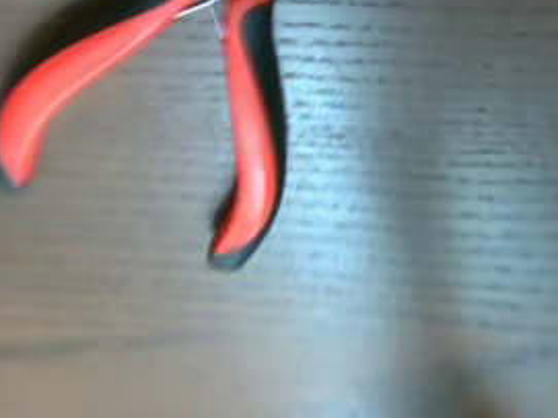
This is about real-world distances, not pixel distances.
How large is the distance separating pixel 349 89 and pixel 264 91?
21 mm

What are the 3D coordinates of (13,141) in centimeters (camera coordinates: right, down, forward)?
(-6.6, -1.7, 17.6)

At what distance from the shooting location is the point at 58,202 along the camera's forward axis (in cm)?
19.1

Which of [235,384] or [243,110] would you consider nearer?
[243,110]

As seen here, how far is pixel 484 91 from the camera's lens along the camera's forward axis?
0.534 feet

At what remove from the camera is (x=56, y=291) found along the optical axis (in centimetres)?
21.1

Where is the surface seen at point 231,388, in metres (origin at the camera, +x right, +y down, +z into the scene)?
(-0.016, 0.063, 0.236)

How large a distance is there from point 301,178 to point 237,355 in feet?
0.246

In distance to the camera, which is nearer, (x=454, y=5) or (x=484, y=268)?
(x=454, y=5)

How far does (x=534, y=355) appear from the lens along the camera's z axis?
0.218 metres

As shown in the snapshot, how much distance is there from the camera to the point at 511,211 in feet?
0.602

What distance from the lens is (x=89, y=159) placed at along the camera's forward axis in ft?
0.597

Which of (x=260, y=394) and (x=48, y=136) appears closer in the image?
(x=48, y=136)

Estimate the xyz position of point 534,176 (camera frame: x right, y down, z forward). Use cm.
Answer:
(7.0, -0.9, 17.6)

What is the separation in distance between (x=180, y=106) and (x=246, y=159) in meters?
0.021

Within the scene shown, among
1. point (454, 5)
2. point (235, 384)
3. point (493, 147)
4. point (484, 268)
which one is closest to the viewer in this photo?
point (454, 5)

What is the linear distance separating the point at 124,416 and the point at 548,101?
182mm

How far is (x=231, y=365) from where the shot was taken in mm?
229

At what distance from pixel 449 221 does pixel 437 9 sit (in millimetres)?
62

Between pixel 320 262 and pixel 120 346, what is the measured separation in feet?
0.248

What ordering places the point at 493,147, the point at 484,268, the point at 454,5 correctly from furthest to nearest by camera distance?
the point at 484,268
the point at 493,147
the point at 454,5

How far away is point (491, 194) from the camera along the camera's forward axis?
18.1cm

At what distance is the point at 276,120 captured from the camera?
172 millimetres
